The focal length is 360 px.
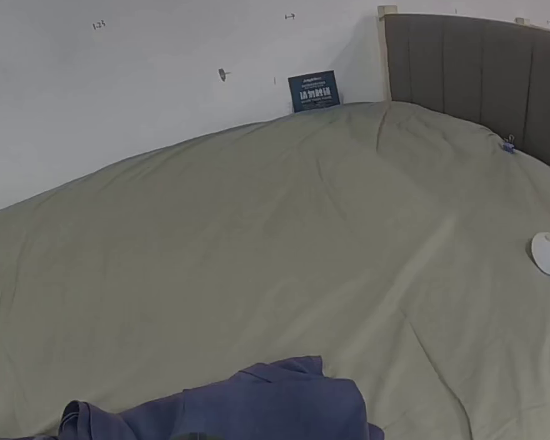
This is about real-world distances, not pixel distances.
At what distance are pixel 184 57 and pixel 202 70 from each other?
7.8 cm

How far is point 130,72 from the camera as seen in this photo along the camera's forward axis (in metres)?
1.052

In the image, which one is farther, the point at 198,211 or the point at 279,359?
the point at 198,211

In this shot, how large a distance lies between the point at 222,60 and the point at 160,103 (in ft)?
0.830

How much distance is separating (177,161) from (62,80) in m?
0.519

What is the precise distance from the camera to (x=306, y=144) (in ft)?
2.947

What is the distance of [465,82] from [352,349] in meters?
0.803

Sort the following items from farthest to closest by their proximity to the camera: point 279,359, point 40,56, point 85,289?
point 40,56 → point 85,289 → point 279,359

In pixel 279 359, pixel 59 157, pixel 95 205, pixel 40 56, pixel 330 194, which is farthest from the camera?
pixel 59 157

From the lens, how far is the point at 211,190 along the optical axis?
756mm

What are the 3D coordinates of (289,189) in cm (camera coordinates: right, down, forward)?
(3.0, -6.1, 70.4)

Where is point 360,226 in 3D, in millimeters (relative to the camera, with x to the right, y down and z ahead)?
(138, 8, 567)

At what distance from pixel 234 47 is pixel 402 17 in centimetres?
55.7

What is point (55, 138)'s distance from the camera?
1057 mm

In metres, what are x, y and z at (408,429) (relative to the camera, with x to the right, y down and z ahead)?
(0.136, 0.188, 0.286)

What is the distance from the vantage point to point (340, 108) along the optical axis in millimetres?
1190

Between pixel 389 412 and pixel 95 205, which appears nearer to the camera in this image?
pixel 389 412

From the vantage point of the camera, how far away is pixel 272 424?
26.6 centimetres

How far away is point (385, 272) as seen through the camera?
47.1 centimetres

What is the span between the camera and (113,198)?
32.44 inches

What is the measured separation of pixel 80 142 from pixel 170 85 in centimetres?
36.3

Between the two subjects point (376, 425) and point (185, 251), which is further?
point (185, 251)

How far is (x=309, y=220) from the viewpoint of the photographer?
0.602m
